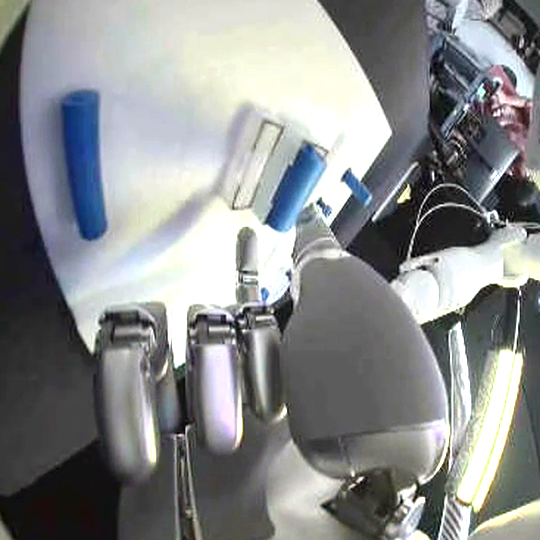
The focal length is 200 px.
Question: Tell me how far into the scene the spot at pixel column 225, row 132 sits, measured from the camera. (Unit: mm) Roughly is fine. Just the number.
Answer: 103

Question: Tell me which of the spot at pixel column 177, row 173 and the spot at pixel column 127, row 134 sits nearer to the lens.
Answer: spot at pixel column 127, row 134

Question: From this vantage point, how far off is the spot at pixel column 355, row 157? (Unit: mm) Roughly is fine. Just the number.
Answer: 232

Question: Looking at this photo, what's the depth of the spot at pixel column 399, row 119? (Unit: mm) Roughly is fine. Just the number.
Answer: 241

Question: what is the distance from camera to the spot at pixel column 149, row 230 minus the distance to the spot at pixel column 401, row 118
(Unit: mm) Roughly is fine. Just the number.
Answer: -132

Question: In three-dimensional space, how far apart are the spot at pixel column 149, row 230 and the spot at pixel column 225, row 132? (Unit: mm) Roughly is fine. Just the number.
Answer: 65

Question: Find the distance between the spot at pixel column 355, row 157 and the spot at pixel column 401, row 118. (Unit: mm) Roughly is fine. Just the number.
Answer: 126

